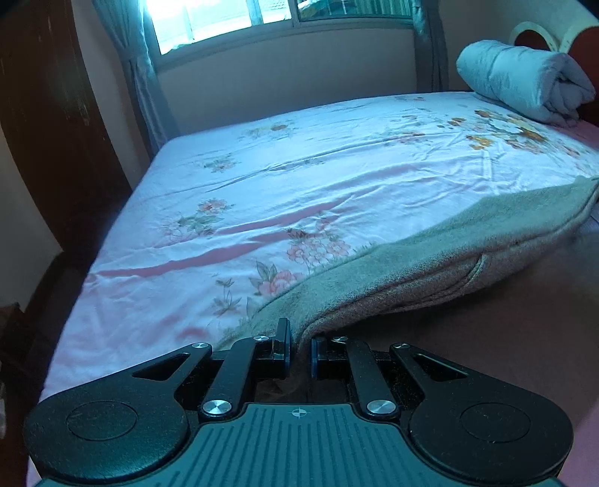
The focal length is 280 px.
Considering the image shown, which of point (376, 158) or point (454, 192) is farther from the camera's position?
point (376, 158)

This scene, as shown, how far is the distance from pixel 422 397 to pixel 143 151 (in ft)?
5.784

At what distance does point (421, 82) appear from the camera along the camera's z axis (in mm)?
1418

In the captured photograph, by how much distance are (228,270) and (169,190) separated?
0.372 metres

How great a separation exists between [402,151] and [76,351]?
706 mm

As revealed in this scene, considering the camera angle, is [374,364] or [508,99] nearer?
[374,364]

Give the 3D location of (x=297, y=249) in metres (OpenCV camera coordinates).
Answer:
(-0.003, -0.012, 0.387)

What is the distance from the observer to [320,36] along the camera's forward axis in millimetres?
1203

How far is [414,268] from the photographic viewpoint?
0.137 metres

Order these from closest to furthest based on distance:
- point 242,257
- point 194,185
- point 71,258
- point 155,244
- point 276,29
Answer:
point 242,257 < point 155,244 < point 194,185 < point 276,29 < point 71,258

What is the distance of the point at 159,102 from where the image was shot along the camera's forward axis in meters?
1.175

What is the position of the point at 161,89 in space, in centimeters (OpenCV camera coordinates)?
(-75.0, -92.0, 118.8)

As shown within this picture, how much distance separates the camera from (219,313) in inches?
12.63

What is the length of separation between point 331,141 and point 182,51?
3.883ft

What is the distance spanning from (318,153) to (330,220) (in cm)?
27.4

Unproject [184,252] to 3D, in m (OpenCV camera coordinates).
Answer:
(-0.183, -0.010, 0.418)

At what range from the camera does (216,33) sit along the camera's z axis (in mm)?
1183

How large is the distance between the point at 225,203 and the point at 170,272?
0.190m

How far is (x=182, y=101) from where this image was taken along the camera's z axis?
1273 mm

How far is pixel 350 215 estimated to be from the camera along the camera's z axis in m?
0.418

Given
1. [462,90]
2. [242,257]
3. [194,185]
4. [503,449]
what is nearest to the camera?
[503,449]

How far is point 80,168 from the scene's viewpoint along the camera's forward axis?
1304 mm

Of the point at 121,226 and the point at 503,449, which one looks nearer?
the point at 503,449
